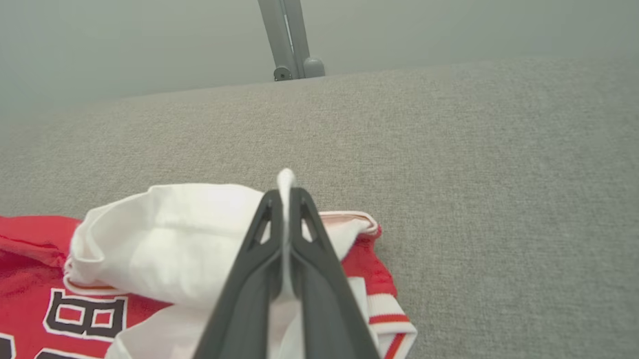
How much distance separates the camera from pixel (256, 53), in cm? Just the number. 62.1
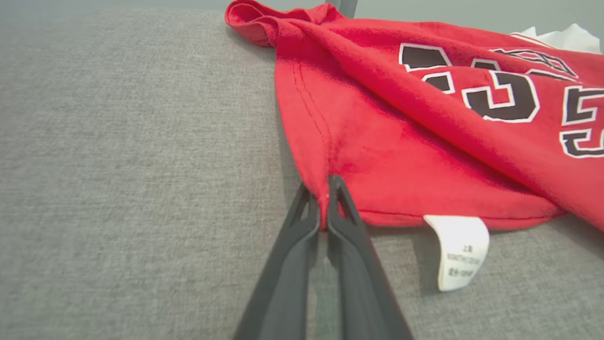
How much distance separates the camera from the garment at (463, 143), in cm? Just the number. 14.4
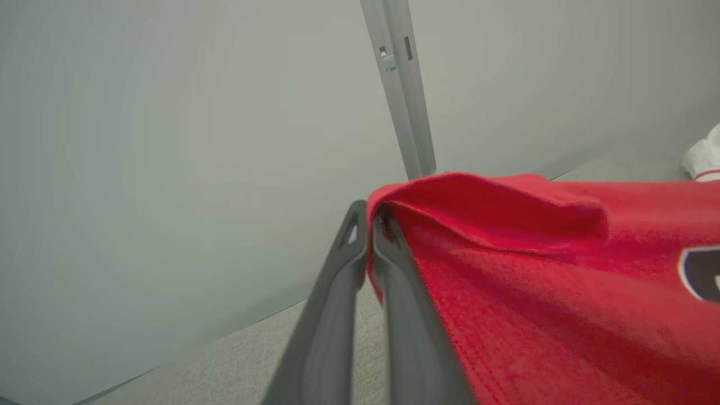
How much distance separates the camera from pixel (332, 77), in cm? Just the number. 31.3
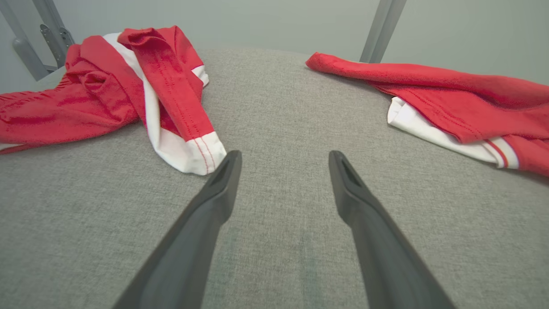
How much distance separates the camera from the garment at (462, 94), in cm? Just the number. 23.6
